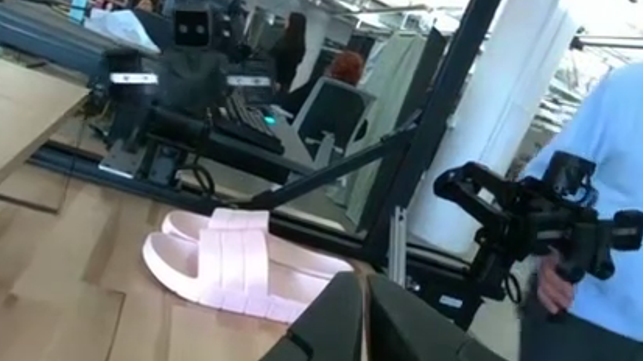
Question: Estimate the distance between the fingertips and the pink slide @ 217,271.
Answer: Looks like 0.440 metres.

